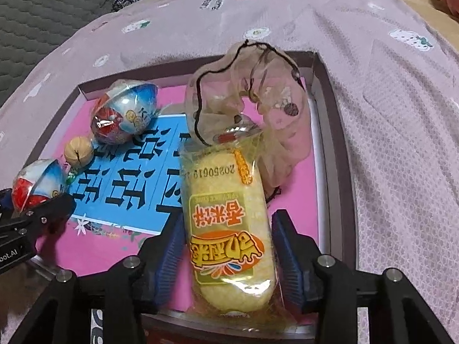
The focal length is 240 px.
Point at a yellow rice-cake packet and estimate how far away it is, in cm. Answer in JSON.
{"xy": [225, 210], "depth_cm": 10.7}
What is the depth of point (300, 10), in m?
0.327
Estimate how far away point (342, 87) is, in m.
0.199
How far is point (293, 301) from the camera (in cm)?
6.9
